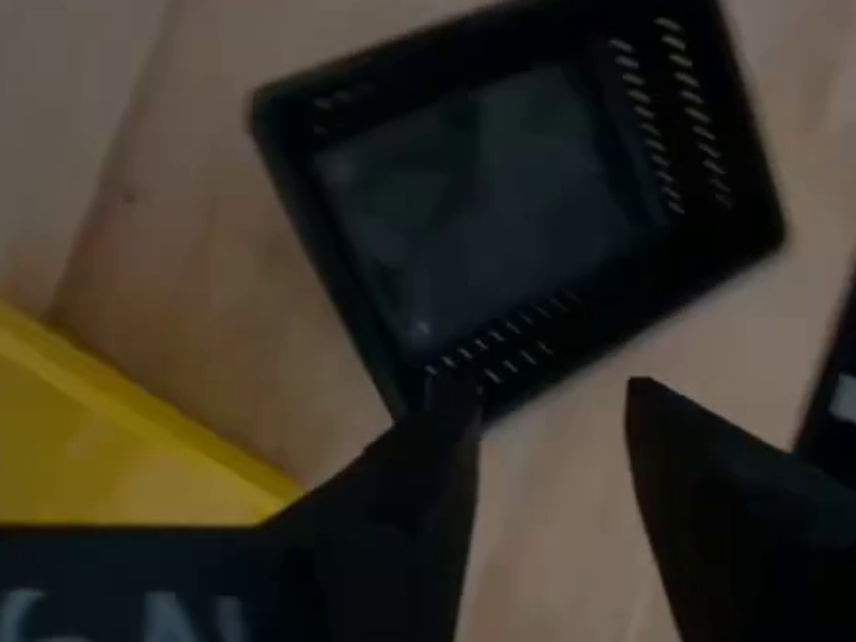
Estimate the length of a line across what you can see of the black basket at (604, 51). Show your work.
Actual size ≈ 13.2 cm
Edges: (468, 19), (588, 359)
Size in the image = √((588 − 468)² + (359 − 19)²) = 361 px
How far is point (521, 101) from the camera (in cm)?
25.8
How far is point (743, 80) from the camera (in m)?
0.227
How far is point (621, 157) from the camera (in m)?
0.278
